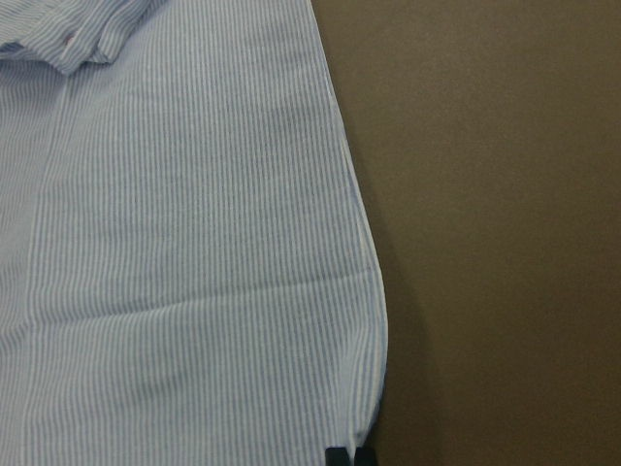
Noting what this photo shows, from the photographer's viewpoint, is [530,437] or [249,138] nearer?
[530,437]

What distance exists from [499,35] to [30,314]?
0.255m

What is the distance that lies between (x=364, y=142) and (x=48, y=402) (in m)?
0.177

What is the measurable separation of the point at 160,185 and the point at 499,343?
0.541 feet

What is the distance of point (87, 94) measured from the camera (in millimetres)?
251

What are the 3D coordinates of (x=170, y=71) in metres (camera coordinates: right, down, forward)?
(-0.077, -0.087, 0.244)

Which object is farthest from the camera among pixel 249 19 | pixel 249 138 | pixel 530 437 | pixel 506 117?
pixel 249 19

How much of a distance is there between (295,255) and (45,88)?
189 mm

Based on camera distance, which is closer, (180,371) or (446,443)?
(446,443)

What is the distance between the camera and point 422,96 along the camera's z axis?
211mm

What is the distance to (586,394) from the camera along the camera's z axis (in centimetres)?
15.4

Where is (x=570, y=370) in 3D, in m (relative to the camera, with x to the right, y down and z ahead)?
(0.091, 0.049, 0.158)

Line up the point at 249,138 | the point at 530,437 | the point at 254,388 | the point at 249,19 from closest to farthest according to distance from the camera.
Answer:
the point at 530,437
the point at 254,388
the point at 249,138
the point at 249,19

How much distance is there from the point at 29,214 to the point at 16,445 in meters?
0.108

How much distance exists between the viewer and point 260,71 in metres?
0.234

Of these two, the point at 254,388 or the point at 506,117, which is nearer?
the point at 254,388

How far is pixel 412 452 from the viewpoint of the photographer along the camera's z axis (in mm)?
158

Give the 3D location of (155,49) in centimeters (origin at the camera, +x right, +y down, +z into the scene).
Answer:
(-8.8, -10.2, 25.2)

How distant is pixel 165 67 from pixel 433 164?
0.154 meters

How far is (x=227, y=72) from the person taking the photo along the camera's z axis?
23.8 cm

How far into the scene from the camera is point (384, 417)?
6.44 inches

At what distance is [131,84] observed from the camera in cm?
24.4

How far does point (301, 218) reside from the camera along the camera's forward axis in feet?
0.650
